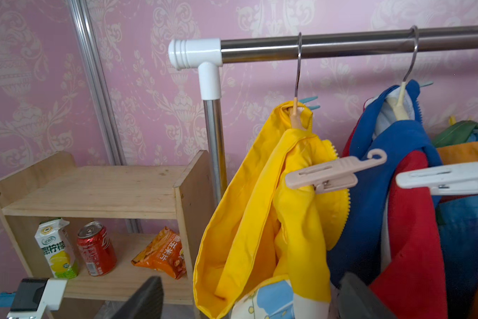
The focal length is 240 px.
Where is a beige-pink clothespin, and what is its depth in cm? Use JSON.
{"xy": [331, 174], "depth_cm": 19.0}
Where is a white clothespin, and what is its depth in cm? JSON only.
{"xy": [449, 179], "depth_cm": 19.2}
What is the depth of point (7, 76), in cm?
59.2
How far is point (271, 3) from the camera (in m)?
0.51
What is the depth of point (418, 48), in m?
0.23
